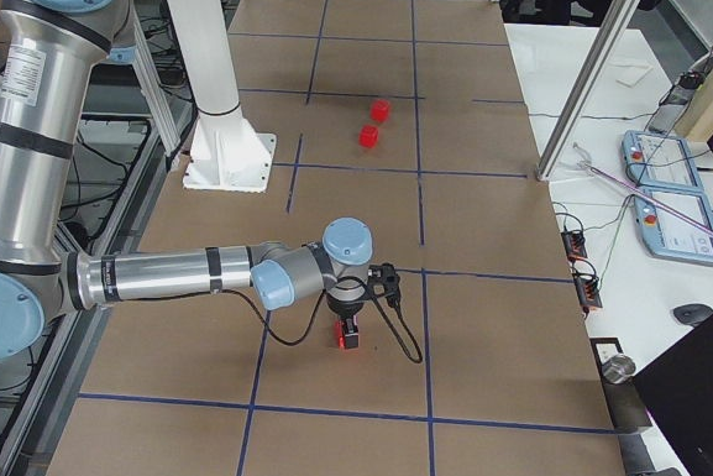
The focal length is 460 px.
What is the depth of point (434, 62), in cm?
185.3
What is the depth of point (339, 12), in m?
2.07
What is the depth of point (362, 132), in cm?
151.6
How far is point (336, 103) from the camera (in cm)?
168.8
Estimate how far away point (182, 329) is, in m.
1.14
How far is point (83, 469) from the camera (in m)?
0.95
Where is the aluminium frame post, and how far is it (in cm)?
(613, 22), 104.4 cm
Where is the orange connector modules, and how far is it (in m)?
(586, 284), 1.293 m
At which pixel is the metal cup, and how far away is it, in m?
(615, 370), 1.084 m
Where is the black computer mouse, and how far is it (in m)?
(692, 314), 1.259 m
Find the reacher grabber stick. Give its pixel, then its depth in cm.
(588, 163), 164.8 cm
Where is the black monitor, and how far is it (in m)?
(688, 393), 0.856 m
